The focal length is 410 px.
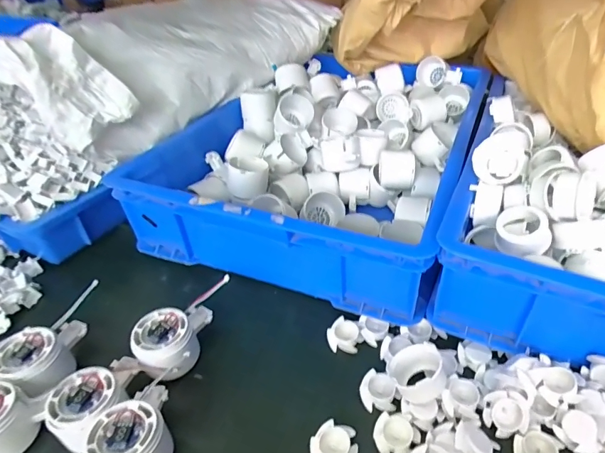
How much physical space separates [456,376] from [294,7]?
72.6cm

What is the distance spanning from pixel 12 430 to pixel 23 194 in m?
0.32

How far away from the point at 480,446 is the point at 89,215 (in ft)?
1.82

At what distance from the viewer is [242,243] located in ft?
1.61

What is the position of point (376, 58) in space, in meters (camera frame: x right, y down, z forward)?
(0.146, -0.330, 0.784)

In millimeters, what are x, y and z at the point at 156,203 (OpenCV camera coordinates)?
(-181, -29, 526)

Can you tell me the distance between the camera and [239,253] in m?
0.51

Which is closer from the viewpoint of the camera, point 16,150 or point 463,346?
point 463,346

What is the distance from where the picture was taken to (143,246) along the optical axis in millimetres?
587

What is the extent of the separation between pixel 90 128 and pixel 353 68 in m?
0.49

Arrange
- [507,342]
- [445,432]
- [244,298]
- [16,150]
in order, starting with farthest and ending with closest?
[16,150]
[244,298]
[507,342]
[445,432]

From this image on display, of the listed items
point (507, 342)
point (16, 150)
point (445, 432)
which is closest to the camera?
point (445, 432)

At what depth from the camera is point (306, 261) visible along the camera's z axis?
453 millimetres

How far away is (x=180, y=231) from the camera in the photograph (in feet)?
1.80

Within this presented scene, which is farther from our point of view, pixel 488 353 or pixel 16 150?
pixel 16 150

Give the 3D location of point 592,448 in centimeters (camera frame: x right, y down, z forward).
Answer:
(25.0, 19.2, 32.6)

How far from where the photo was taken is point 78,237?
0.59 meters

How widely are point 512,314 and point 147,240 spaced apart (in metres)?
0.48

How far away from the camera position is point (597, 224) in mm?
368

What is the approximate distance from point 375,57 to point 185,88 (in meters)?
0.37

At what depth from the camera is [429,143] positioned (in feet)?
2.05

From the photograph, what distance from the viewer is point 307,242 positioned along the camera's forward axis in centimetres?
44.2

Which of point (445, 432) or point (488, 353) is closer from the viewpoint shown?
point (445, 432)
